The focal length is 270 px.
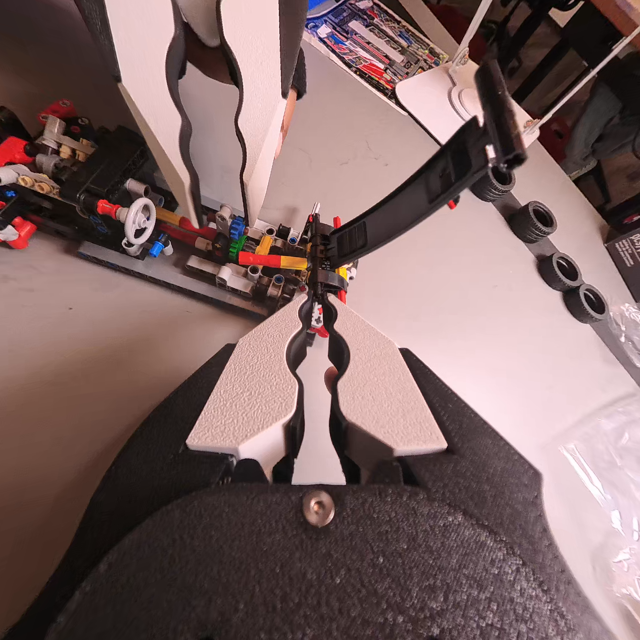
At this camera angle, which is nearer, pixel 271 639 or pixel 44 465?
pixel 271 639

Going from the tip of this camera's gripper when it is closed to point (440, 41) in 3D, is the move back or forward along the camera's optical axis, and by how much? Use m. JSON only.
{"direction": "forward", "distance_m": 0.263}

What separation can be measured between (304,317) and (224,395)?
52mm

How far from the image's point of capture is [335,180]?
0.25 m

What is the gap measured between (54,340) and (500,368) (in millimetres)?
318

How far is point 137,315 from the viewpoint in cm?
16.4

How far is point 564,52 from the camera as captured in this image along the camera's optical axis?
126.8 centimetres

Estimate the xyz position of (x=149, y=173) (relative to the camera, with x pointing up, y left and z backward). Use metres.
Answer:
(0.095, 0.111, -0.175)

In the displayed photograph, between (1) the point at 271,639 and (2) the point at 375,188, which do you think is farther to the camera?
(2) the point at 375,188

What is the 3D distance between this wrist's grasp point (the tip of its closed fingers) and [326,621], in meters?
0.13

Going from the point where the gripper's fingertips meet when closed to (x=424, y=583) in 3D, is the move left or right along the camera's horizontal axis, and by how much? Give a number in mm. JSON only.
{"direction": "right", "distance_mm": 16}

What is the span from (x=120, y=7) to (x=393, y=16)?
47.2 centimetres

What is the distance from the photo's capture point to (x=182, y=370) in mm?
161

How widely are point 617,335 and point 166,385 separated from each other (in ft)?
1.40

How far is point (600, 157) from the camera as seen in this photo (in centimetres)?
133.1

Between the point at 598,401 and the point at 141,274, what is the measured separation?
0.40m

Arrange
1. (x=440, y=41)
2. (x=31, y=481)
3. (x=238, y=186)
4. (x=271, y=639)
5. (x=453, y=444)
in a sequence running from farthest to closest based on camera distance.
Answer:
(x=440, y=41)
(x=238, y=186)
(x=31, y=481)
(x=453, y=444)
(x=271, y=639)

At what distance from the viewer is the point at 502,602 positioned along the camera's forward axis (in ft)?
0.13

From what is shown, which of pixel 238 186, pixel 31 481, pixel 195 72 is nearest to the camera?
pixel 31 481

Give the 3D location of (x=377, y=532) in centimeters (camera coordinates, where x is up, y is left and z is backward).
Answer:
(-3.7, -1.0, -4.7)

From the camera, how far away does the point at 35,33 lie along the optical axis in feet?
0.68

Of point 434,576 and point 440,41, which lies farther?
point 440,41

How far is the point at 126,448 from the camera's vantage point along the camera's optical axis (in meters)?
0.06

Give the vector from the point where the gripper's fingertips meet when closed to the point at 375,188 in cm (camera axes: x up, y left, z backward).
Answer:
(11.5, -5.5, -11.2)

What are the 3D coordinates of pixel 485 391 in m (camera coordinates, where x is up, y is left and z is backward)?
(-0.059, -0.137, -0.222)

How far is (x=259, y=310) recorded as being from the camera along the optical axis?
0.18 m

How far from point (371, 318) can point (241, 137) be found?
144mm
